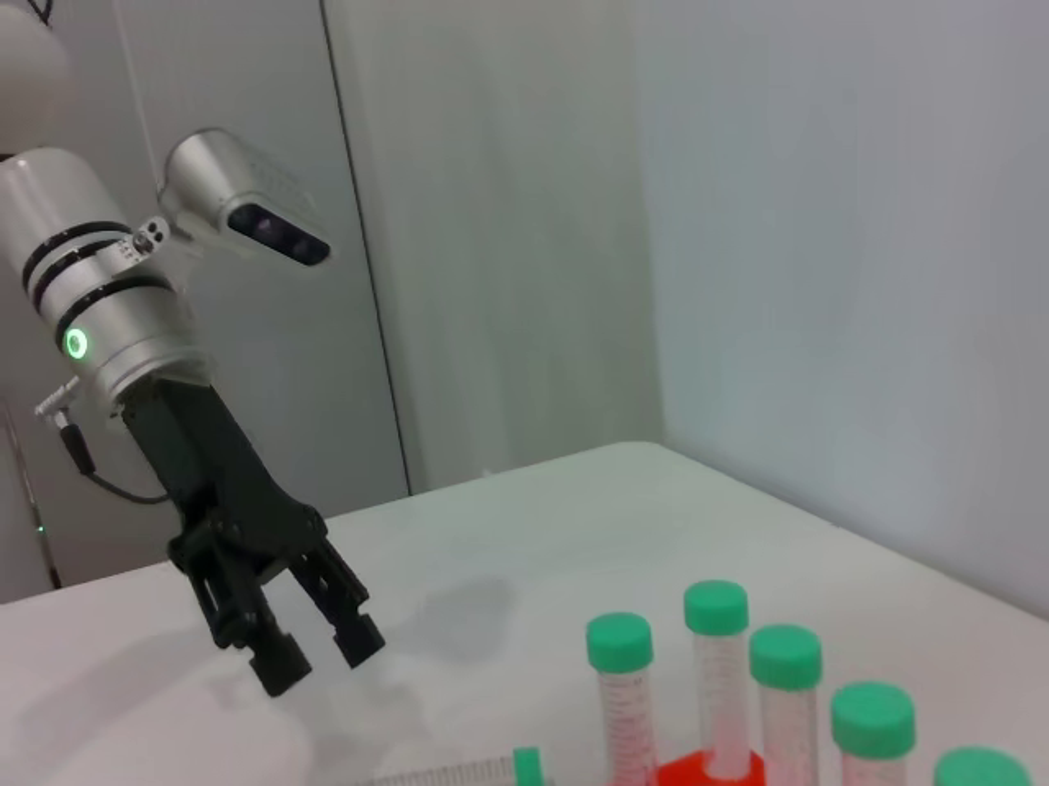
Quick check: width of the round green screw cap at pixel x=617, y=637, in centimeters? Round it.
2 centimeters
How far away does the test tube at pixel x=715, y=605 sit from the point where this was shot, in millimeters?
328 millimeters
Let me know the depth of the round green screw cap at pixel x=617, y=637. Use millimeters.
314 millimeters
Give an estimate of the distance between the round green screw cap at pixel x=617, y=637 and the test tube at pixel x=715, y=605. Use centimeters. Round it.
4 centimeters
